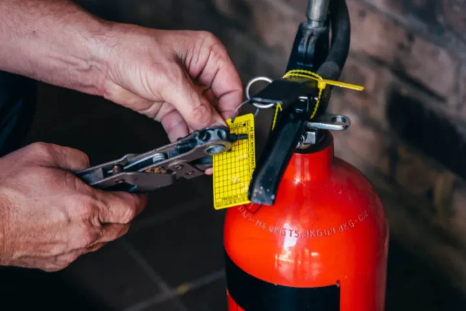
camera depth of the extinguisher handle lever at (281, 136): 821 millimetres
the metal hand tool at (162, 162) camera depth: 868 millimetres
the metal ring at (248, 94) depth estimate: 887 millimetres
